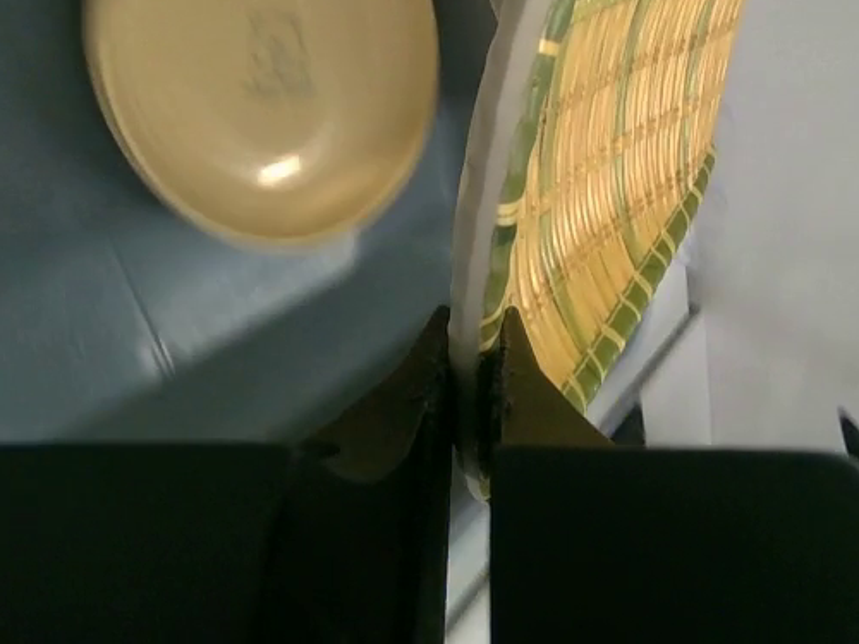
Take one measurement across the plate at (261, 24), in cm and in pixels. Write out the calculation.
True span: about 17.8 cm
Edges: (85, 33), (435, 33)
Apparent span = 435 - 85 = 350 px
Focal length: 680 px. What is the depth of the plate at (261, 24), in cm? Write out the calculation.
Distance = focal length * true span / apparent span = 680 * 17.8 / 350 = 34.6 cm
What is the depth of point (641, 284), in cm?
23.9
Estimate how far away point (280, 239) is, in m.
0.35
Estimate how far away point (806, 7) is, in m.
0.66
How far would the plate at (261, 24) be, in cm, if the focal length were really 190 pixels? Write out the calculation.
Distance = focal length * true span / apparent span = 190 * 17.8 / 350 = 9.7 cm
